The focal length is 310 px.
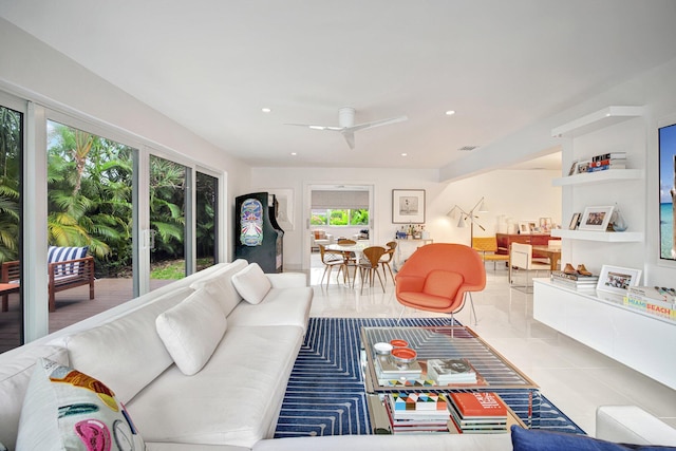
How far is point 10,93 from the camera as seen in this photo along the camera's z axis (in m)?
1.92

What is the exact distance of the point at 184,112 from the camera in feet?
11.4

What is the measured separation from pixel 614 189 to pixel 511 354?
5.75ft

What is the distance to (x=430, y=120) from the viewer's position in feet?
12.3

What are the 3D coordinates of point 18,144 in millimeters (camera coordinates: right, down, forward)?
(-2060, -524, 2012)

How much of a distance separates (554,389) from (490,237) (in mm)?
5698

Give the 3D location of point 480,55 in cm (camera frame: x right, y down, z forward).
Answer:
(102, -122, 224)

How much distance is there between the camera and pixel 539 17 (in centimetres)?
181

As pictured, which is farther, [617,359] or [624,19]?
[617,359]

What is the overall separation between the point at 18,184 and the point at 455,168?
21.2 ft

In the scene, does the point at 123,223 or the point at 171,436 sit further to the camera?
the point at 123,223

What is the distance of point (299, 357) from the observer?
274cm

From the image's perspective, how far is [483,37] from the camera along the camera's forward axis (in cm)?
201

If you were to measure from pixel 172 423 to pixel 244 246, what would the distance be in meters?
5.03

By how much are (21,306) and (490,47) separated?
11.7 feet

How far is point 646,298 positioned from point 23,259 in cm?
426

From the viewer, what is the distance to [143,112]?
3137 millimetres

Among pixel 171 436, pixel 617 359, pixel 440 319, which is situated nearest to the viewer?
pixel 171 436

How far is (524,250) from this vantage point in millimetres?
5168

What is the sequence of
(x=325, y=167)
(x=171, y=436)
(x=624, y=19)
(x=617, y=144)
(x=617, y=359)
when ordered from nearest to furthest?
(x=171, y=436)
(x=624, y=19)
(x=617, y=359)
(x=617, y=144)
(x=325, y=167)

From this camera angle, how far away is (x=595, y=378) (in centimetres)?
242

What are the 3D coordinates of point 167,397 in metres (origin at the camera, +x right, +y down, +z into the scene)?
(-0.79, 0.80, 1.45)

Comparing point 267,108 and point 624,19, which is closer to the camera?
point 624,19
